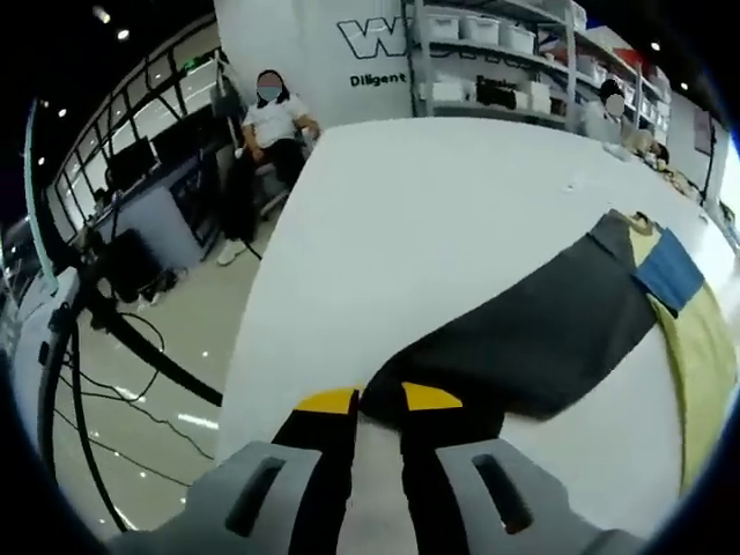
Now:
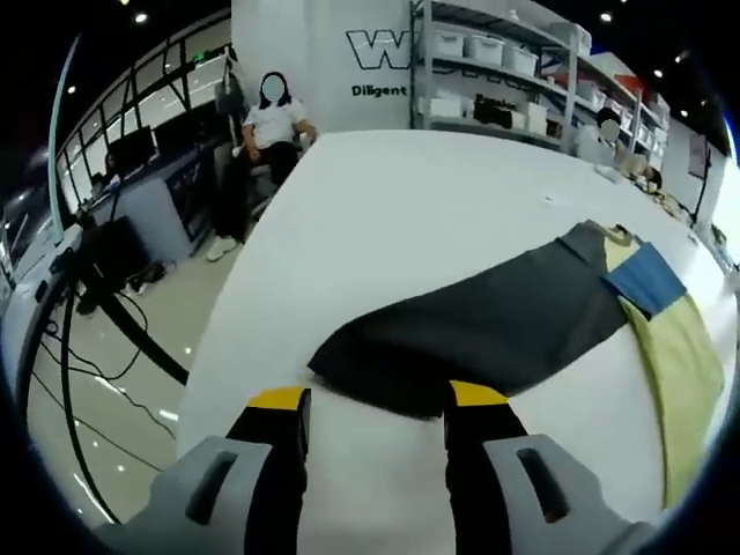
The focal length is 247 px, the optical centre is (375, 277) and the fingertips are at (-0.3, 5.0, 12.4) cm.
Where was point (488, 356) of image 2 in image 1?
[531, 372]
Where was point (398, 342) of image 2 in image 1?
[447, 371]
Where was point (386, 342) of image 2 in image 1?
[437, 368]
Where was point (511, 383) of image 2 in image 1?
[554, 399]
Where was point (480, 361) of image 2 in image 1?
[522, 377]
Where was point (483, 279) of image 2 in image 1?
[523, 288]
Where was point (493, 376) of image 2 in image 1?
[535, 392]
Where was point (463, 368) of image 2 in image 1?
[504, 386]
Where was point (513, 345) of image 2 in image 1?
[559, 359]
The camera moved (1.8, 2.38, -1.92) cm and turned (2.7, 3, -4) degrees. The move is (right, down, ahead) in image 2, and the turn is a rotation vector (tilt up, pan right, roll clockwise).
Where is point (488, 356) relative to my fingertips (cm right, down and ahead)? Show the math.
Match in image 1: (531, 372)
Lens distortion: too large to triangulate
Depth ≈ 14.4 cm
Right of the camera ≈ 7.4 cm
Down from the camera ≈ 5.2 cm
From the fingertips = (right, down, depth) − fingertips = (7.4, 5.2, 14.4) − (-0.3, 5.0, 12.4) = (7.7, 0.2, 2.0) cm
Between the fingers? no
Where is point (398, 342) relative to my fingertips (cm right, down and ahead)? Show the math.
Match in image 1: (447, 371)
Lens distortion: too large to triangulate
Depth ≈ 14.7 cm
Right of the camera = (x − centre x) × depth / focal length = (398 − 375) × 14.7 / 247 = 1.4 cm
Down from the camera = (y − centre y) × depth / focal length = (342 − 277) × 14.7 / 247 = 3.9 cm
From the fingertips = (right, down, depth) − fingertips = (1.4, 3.9, 14.7) − (-0.3, 5.0, 12.4) = (1.7, -1.1, 2.3) cm
Between the fingers? no
